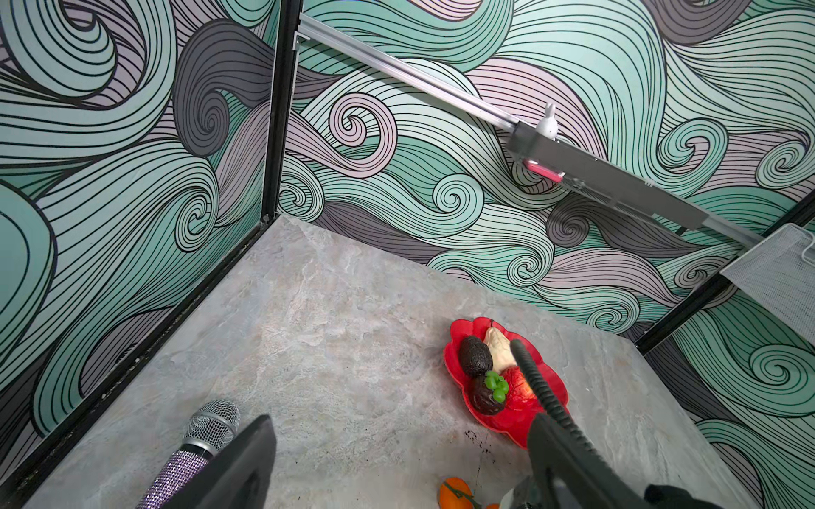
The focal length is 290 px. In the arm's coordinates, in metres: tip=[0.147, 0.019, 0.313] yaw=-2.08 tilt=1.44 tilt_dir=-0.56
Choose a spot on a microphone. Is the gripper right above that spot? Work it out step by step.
Microphone: at (213, 423)
Spot straight below the gripper: below the image
Error right in the image ≈ -0.112 m
Error up in the image ≈ 0.112 m
Image right, in the arm's axes = (cos(yaw), sin(yaw)) = (cos(-2.08), sin(-2.08)) = (-0.487, -0.873)
Image up, in the arm's axes = (-sin(yaw), cos(yaw)) = (0.873, -0.487)
Move = error right × image right + error up × image up = -0.112 × (-0.487, -0.873) + 0.112 × (0.873, -0.487) = (0.152, 0.043) m
Goal = tip + move = (0.147, 0.019) + (0.152, 0.043) = (0.299, 0.062) m
Length of the move = √(0.152² + 0.043²) = 0.158 m
Lined up (within 0.02 m)? 0.158 ≥ 0.02, so no
